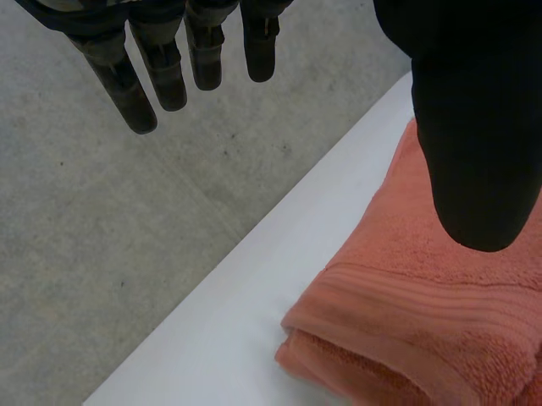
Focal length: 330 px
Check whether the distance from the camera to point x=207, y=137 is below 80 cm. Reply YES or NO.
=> YES
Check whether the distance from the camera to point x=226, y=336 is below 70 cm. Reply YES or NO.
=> YES
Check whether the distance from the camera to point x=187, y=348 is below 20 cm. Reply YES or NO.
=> NO
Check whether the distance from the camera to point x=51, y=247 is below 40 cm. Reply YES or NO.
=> NO
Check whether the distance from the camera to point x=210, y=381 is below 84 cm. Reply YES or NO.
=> YES
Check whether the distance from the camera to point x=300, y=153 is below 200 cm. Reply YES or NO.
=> YES
